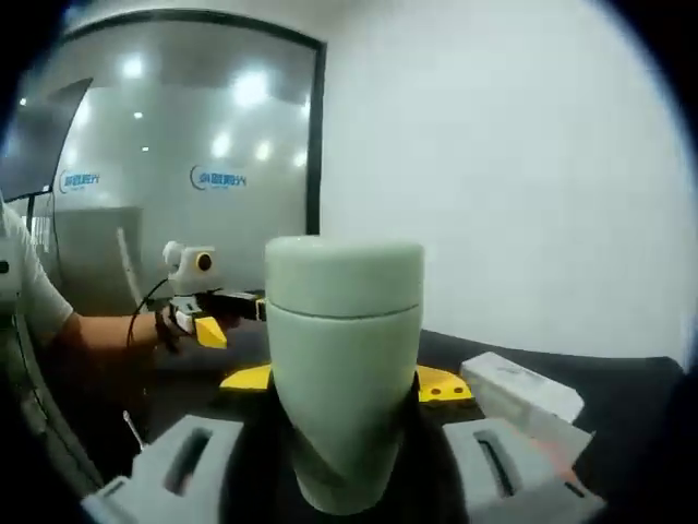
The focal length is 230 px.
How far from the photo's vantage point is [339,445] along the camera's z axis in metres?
0.077

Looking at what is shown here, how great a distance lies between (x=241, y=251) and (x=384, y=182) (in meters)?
0.599

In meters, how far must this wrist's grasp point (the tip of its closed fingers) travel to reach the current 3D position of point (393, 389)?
0.051

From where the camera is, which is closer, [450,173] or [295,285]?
[295,285]

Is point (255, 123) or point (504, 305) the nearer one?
point (504, 305)

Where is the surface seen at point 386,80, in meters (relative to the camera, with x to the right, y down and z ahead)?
(0.152, -0.699, 0.676)

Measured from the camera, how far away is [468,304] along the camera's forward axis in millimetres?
539

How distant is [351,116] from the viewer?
83.6 centimetres

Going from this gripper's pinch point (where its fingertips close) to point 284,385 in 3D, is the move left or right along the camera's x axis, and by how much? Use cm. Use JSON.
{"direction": "left", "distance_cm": 3.6}

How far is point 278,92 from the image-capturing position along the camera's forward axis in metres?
0.857

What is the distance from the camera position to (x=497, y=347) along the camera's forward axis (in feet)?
1.483

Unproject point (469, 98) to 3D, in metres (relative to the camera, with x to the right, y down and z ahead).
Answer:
(0.347, -0.462, 0.463)

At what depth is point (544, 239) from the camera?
0.376 metres

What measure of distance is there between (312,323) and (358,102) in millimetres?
1009

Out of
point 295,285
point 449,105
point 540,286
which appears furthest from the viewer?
point 449,105

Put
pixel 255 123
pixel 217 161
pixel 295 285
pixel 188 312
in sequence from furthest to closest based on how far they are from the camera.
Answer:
pixel 255 123 → pixel 217 161 → pixel 188 312 → pixel 295 285

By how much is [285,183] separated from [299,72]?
677 mm

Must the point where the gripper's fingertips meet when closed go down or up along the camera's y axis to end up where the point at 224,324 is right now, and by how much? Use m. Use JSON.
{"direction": "down", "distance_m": 0.033}

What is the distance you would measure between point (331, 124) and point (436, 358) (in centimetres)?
103.1

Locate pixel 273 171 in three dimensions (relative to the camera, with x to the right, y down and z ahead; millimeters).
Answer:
(-318, -384, 901)

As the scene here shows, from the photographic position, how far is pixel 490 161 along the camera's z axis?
18.16 inches

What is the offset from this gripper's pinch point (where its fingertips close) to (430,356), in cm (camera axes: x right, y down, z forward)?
(17.5, 15.9, 33.5)

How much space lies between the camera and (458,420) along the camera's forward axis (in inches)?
2.34

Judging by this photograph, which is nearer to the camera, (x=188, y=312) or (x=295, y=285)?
(x=295, y=285)

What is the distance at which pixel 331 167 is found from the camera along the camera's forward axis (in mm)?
956

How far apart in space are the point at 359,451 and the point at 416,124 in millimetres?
777

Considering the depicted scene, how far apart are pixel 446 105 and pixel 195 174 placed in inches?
35.40
